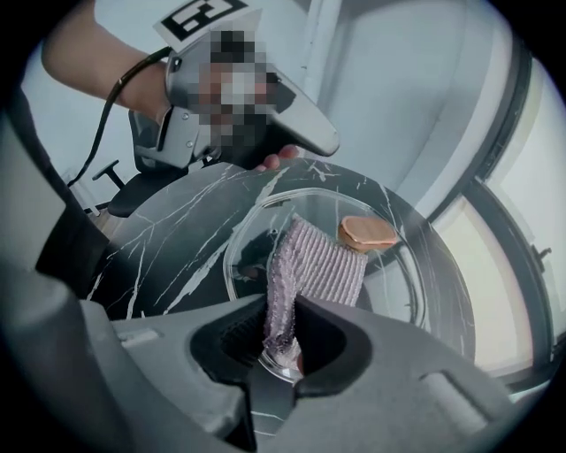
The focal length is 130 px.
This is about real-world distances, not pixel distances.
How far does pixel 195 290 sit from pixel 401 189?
597 millimetres

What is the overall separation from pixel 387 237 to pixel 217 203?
0.26 meters

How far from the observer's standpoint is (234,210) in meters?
0.21

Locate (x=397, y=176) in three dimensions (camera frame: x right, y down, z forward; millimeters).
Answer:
(410, -185, 380)

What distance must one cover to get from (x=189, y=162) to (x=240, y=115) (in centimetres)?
5.5

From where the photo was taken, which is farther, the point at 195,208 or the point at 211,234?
the point at 195,208

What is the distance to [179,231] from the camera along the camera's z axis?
0.549 ft

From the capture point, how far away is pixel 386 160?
1.356ft

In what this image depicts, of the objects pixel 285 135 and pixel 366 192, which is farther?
pixel 366 192

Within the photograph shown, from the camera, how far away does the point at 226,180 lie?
0.870 feet

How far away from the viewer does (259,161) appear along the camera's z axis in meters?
0.13

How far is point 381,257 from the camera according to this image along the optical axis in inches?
7.40

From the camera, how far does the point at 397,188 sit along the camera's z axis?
1.264ft

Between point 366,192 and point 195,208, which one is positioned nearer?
point 195,208

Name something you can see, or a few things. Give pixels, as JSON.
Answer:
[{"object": "striped cloth", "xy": [317, 263]}]

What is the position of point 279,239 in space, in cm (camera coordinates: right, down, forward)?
(-0.7, 1.7, 18.6)

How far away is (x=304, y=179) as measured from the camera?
311mm

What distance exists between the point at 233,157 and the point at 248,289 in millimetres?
144
